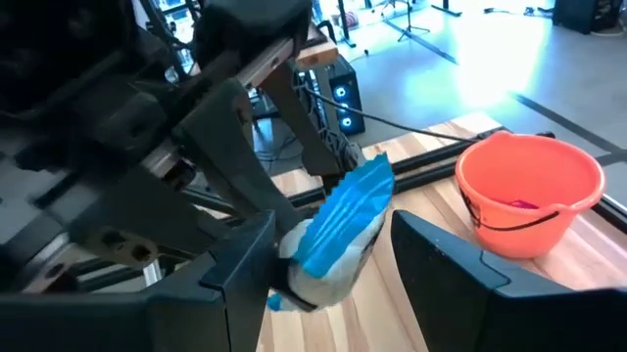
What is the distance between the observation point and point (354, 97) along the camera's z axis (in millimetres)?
2257

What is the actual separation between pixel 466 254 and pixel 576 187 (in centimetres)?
47.4

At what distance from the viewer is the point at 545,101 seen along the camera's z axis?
217.1 cm

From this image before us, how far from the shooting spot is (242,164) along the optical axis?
0.116 meters

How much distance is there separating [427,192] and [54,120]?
60.9 centimetres

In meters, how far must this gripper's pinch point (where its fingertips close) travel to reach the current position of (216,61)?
0.084

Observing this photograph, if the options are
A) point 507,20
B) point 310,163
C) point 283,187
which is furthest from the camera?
point 507,20

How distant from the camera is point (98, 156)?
103 mm

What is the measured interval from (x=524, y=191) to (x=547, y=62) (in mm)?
2801

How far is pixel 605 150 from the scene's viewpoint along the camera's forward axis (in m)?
1.688

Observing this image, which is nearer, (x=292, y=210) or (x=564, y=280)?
(x=292, y=210)

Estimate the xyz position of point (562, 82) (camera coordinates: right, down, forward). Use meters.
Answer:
(1.834, -0.667, 2.304)

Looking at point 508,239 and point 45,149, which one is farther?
point 508,239

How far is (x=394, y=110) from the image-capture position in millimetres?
2558

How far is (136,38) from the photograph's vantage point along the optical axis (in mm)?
107

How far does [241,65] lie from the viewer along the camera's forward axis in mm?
139

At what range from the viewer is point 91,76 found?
0.102 meters

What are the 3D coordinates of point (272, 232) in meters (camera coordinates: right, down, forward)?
(-0.012, 0.018, 0.099)

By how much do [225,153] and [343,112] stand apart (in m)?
2.245

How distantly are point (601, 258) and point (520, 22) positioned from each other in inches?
155.07

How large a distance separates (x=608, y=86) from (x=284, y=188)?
8.400 feet

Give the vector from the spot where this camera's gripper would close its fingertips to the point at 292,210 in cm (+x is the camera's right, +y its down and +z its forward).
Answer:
(-1.8, -0.5, 0.6)

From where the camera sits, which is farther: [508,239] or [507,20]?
[507,20]

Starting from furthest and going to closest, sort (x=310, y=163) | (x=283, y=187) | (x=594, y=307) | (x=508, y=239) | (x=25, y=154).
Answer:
(x=283, y=187), (x=310, y=163), (x=508, y=239), (x=25, y=154), (x=594, y=307)

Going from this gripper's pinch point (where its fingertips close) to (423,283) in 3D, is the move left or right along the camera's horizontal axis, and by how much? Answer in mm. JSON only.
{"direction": "right", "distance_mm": 19}

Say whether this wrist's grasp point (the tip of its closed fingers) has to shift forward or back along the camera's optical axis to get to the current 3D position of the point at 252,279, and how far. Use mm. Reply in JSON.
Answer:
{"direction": "back", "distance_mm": 31}

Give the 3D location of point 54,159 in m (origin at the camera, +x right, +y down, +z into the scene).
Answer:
(-0.081, -0.004, 0.099)
